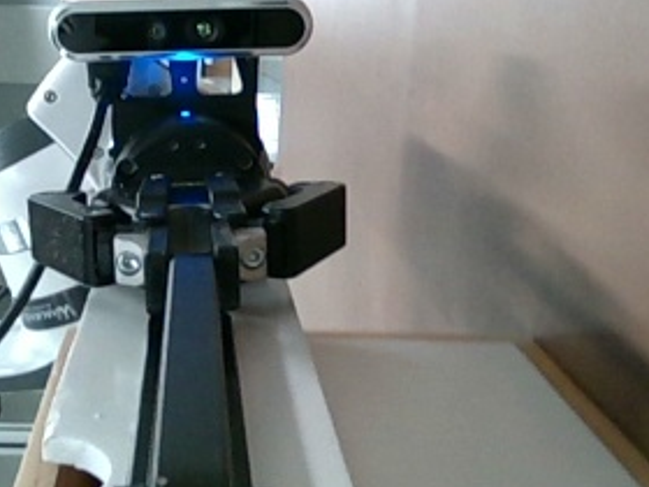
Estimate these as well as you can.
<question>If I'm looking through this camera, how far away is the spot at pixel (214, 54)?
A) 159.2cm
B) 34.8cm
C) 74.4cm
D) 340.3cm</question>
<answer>B</answer>
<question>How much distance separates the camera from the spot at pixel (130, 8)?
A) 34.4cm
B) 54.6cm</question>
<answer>A</answer>
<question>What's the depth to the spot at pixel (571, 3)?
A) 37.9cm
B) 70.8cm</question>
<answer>A</answer>
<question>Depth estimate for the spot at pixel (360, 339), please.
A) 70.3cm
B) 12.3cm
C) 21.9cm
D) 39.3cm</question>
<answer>D</answer>
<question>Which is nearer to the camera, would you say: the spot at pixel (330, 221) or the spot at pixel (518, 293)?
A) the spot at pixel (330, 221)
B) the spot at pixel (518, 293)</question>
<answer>A</answer>
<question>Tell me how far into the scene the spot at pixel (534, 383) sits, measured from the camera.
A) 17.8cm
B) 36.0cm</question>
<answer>B</answer>
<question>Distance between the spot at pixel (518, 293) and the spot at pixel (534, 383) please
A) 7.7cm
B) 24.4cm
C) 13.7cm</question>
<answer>A</answer>
